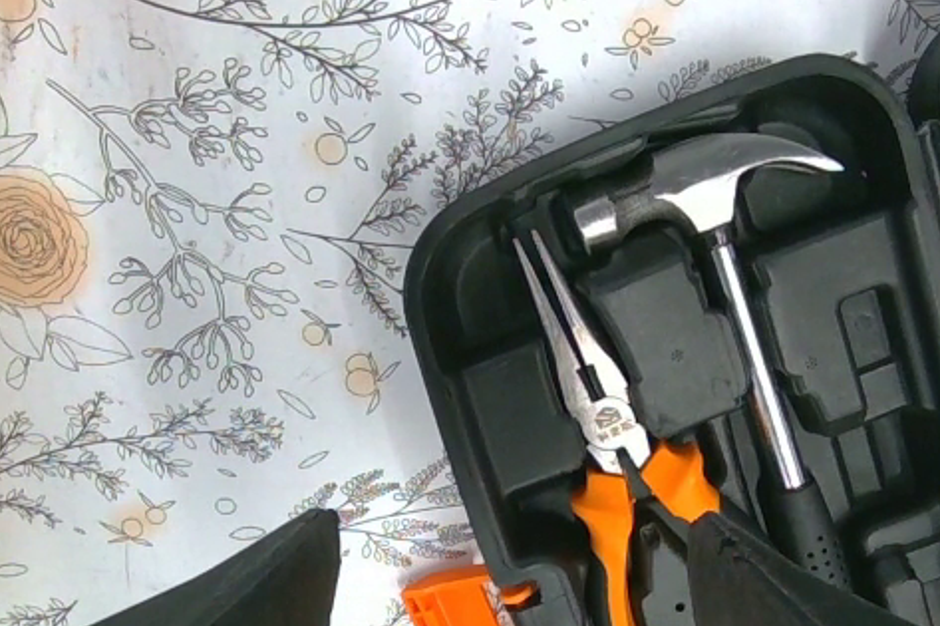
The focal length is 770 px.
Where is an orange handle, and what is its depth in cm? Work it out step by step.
Position in the image: (672, 471)
Edges: (653, 492), (703, 471)
Size in pixels = √((703 − 653)² + (492 − 471)²) = 54 px
Real size ≈ 1.5 cm
Distance from the camera = focal length × real size / size in pixels = 770 × 1.5 / 54 = 21.4 cm
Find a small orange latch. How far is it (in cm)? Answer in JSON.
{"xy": [448, 605], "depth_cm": 25.3}
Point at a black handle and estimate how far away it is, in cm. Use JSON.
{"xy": [799, 525], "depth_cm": 23.4}
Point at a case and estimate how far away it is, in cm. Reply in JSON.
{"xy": [907, 332], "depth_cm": 21.9}
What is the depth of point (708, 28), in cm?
22.1
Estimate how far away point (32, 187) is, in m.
0.222
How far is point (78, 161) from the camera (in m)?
0.221
